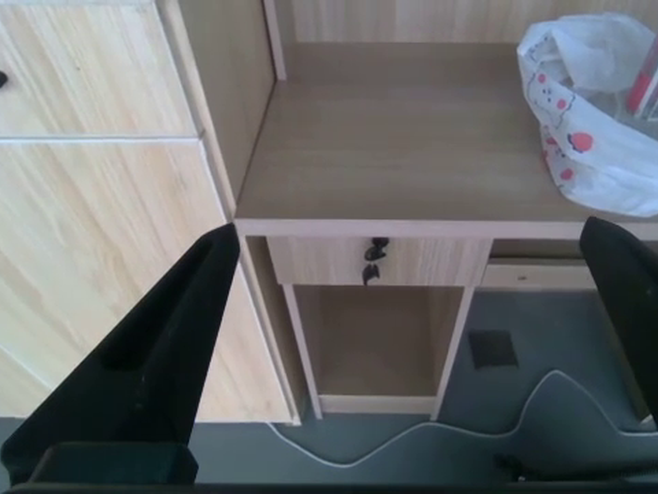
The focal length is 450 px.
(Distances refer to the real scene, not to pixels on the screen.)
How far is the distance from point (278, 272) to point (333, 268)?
7.8 cm

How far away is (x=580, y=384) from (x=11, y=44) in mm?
1223

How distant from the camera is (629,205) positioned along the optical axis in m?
0.500

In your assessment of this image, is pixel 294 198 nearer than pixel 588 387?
Yes

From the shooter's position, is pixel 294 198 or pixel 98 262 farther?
pixel 98 262

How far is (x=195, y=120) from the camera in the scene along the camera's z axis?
0.455 metres

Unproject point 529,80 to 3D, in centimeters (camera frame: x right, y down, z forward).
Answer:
(25.6, -21.2, 55.7)

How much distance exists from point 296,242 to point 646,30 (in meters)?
0.576

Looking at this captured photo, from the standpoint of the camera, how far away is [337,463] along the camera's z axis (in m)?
1.002

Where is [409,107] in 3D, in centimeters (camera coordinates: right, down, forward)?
(12.4, -21.2, 68.7)

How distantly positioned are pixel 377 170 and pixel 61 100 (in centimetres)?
35.0

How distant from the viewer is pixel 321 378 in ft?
3.309

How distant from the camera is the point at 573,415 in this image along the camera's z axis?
3.353ft

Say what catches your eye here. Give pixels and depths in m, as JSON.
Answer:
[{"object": "bag", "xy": [627, 137], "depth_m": 0.471}]

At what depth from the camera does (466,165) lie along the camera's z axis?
591 millimetres

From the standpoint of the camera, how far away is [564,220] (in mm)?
516

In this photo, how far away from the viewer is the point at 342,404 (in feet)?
3.340
